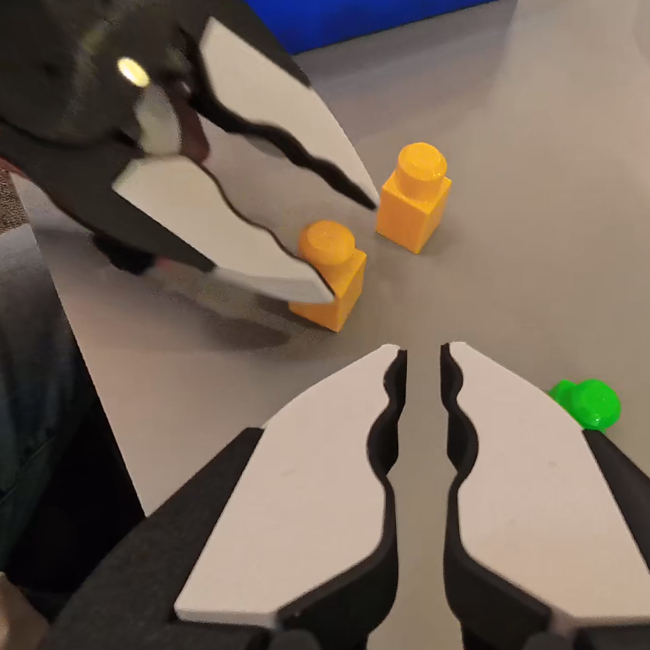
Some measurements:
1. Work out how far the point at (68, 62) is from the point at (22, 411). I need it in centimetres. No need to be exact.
37 cm.
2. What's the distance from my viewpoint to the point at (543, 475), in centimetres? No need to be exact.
8 cm.
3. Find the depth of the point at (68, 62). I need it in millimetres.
183 mm.
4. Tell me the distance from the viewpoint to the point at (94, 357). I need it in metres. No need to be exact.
0.28 m.
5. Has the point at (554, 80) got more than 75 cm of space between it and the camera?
No.
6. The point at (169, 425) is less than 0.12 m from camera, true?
No.
